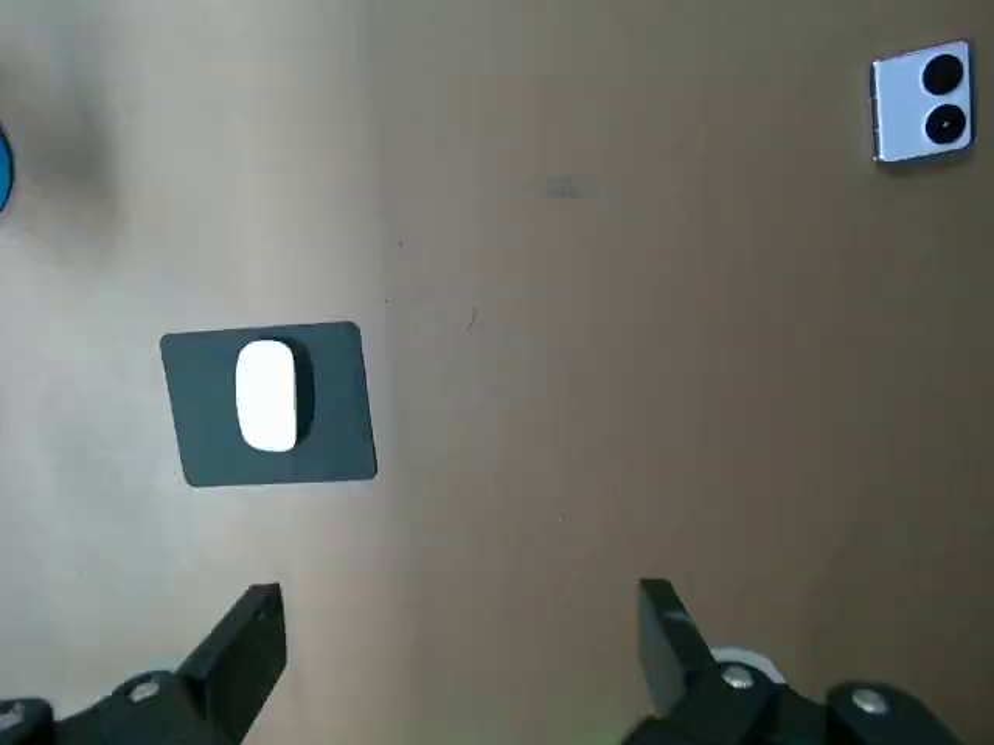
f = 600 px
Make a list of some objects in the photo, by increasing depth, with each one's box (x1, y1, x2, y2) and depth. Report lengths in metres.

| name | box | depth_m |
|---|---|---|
| white computer mouse | [235, 340, 297, 453] | 0.583 |
| dark gray mouse pad | [160, 323, 377, 487] | 0.610 |

